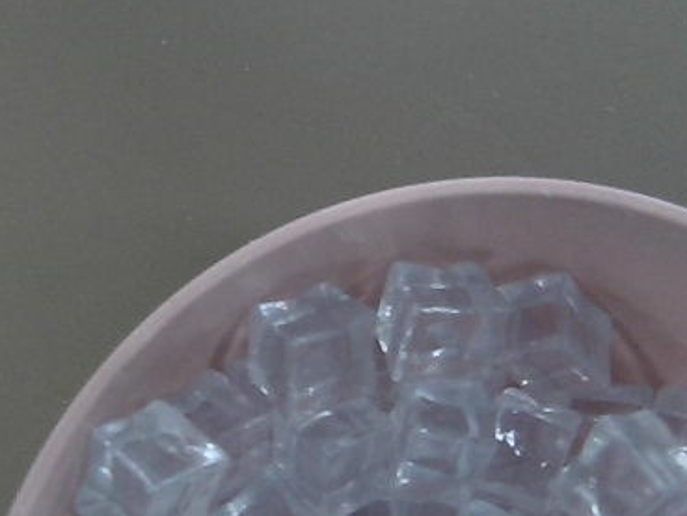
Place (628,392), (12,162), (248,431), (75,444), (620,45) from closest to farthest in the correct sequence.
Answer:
(75,444)
(248,431)
(628,392)
(12,162)
(620,45)

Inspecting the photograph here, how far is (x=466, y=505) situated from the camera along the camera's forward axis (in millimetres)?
204

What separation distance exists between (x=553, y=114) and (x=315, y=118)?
7.6 cm

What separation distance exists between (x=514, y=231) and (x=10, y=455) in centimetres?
16.0

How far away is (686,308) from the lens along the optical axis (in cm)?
20.3

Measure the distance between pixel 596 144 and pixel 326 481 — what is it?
0.148m

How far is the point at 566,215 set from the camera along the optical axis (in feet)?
0.596

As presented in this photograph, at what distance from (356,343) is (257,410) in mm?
27

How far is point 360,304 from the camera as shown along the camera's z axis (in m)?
0.203

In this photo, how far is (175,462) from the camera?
17.3 centimetres

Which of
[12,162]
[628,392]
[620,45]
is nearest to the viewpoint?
[628,392]

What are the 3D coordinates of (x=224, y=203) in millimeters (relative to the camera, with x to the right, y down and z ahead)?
(-37, -17, 269)

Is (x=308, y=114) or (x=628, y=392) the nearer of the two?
(x=628, y=392)

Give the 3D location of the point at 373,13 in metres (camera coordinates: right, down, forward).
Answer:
(0.010, -0.080, 0.284)

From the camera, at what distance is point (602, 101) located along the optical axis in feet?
0.939

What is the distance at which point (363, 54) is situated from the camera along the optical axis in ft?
0.924

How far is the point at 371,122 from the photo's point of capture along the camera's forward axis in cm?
27.8

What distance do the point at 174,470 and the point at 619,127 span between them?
18.6 centimetres

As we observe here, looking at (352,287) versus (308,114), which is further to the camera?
(308,114)

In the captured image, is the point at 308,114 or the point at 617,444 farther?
the point at 308,114

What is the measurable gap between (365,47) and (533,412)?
133mm

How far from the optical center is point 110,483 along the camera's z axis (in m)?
0.169

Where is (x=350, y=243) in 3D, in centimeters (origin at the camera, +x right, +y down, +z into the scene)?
(0.1, -0.3, 18.5)
